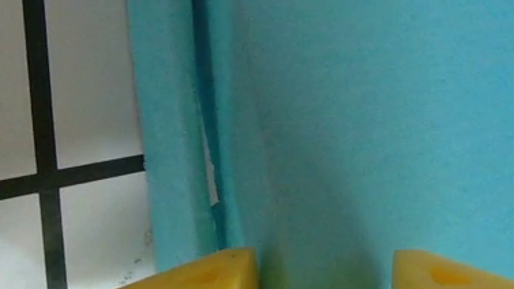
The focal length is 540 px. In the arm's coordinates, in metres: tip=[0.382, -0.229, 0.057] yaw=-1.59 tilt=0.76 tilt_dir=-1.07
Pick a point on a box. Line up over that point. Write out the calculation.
Box: pixel (454, 22)
Spot straight below the gripper: (319, 272)
Gap right in the image ≈ 0.048 m
Gap up in the image ≈ 0.043 m
Image right, in the arm's axes = (cos(yaw), sin(yaw)) = (cos(-1.59), sin(-1.59)) = (-0.019, -1.000)
Image up, in the arm's axes = (-sin(yaw), cos(yaw)) = (1.000, -0.019)
Move = gap right * image right + gap up * image up = 0.048 * (-0.019, -1.000) + 0.043 * (1.000, -0.019) = (0.042, -0.049) m
Target = tip + move = (0.382, -0.229) + (0.042, -0.049) = (0.424, -0.278) m
Distance to move = sqrt(0.042^2 + (-0.049)^2) = 0.065 m
Lined up already (within 0.02 m)? 0.065 >= 0.02, so no
